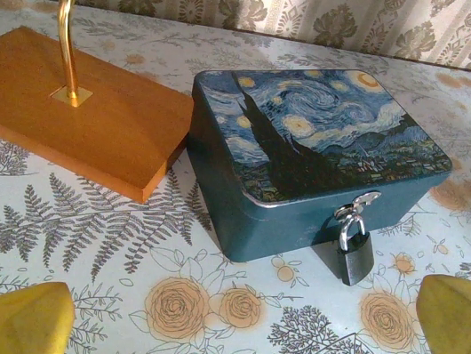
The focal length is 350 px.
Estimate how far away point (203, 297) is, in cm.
22.6
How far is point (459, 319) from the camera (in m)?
0.08
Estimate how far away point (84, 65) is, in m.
0.33
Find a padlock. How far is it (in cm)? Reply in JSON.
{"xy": [355, 258], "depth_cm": 24.4}
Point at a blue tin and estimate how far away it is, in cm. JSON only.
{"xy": [286, 144], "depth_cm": 23.1}
